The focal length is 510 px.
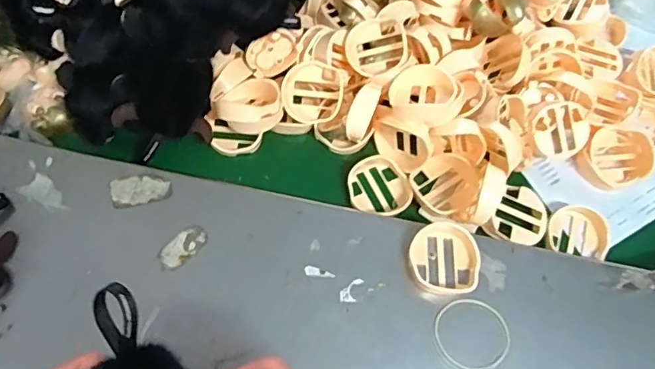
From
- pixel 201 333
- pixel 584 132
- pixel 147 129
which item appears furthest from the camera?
pixel 584 132

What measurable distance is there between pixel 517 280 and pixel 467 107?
15.2 centimetres

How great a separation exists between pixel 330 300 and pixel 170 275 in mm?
126

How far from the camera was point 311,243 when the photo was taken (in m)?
0.418

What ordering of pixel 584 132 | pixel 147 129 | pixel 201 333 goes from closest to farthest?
pixel 201 333 → pixel 147 129 → pixel 584 132

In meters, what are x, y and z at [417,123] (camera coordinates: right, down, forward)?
(0.077, -0.052, 0.439)

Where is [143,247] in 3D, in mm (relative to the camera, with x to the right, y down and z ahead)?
(-145, 49, 395)

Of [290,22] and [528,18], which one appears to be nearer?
[290,22]

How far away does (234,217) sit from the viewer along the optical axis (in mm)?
417

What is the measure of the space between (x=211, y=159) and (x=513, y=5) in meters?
0.331

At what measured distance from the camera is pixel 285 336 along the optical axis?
390mm

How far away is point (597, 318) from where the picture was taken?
0.423 meters

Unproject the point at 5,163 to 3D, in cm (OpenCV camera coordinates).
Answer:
(-26.5, -1.7, 40.0)

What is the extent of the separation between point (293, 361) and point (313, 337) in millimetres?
22

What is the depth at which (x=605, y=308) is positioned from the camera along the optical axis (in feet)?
1.396

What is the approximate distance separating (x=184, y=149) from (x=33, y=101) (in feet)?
0.478

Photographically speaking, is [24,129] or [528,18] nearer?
[24,129]

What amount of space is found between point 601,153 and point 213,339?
0.416 m

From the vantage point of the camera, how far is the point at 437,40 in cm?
47.7

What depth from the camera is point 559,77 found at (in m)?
0.504

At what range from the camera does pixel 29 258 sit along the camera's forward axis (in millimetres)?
380

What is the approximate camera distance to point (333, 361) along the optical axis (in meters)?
0.388
